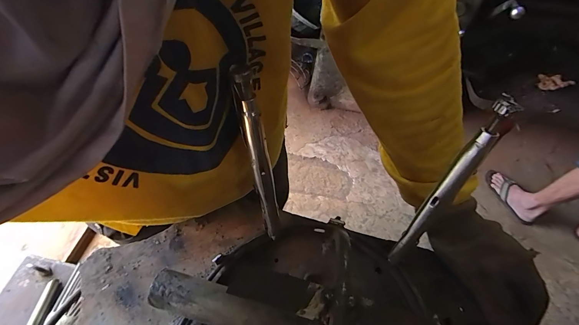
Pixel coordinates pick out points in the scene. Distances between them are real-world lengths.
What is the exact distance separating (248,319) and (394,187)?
122.9 cm

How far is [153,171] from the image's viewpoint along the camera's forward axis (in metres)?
0.24

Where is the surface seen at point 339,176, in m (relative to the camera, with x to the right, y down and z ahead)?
(0.233, 0.065, 1.379)

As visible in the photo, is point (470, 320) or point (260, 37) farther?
point (470, 320)

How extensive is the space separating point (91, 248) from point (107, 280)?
1014 mm

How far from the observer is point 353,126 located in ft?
5.13

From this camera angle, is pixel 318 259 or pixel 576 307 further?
pixel 576 307

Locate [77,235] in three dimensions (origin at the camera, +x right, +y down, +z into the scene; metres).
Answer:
(-0.844, 0.292, 1.184)

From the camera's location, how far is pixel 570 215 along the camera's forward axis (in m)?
1.30

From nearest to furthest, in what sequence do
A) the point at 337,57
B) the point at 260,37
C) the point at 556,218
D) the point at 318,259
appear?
the point at 260,37, the point at 337,57, the point at 318,259, the point at 556,218

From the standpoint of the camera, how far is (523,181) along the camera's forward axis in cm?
153.5

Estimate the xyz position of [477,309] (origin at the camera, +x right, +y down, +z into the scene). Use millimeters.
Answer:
(188, 148, 297)

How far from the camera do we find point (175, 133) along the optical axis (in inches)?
8.82

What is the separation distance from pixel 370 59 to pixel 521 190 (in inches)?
53.61

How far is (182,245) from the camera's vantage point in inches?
12.46

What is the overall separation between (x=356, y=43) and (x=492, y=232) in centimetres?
23.9

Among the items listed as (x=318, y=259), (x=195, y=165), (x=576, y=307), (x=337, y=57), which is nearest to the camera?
(x=195, y=165)

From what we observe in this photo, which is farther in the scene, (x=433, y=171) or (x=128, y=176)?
(x=433, y=171)

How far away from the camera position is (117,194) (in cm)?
24.0

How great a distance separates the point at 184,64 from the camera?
18.1 centimetres

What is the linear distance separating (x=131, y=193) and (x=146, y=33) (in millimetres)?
155

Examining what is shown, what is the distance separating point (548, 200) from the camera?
1107 mm

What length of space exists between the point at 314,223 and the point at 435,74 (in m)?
0.19
